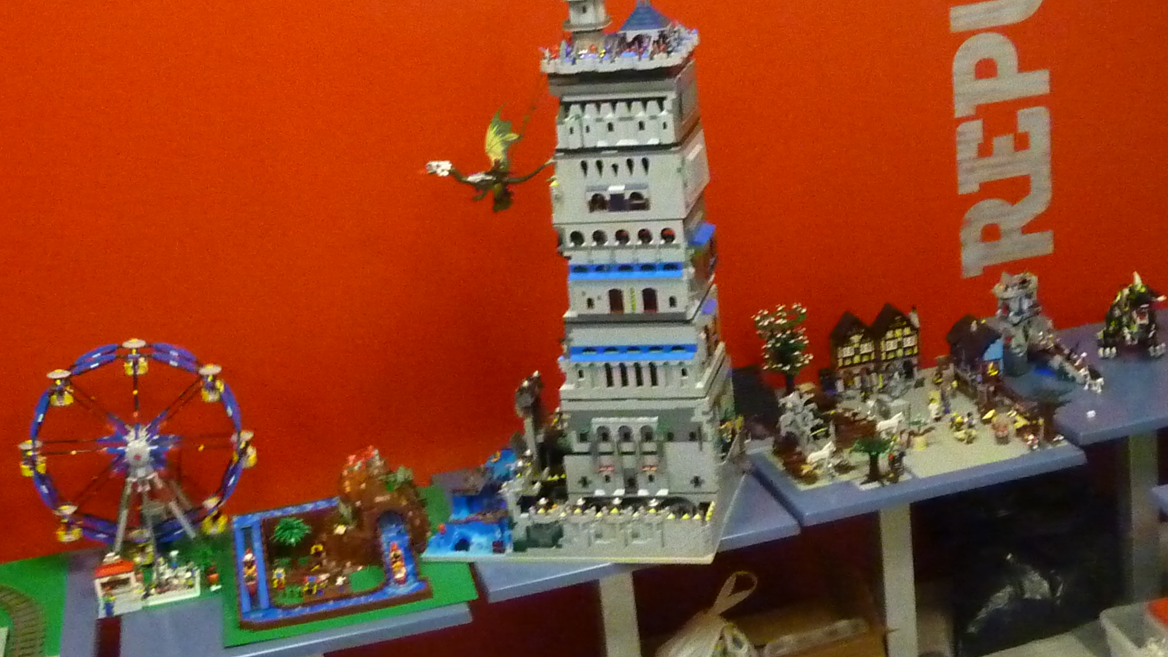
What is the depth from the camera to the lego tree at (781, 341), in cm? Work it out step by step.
Edges: (777, 306), (795, 387)
True size parallel to the image plane ≈ 20.6 cm
Size in pixels = sqrt((795 - 777)^2 + (387 - 306)^2) = 83 px
Focal length ≈ 1750 px
Distance from the camera = focal length * true size / size in pixels = 1750 * 20.6 / 83 = 434.3 cm
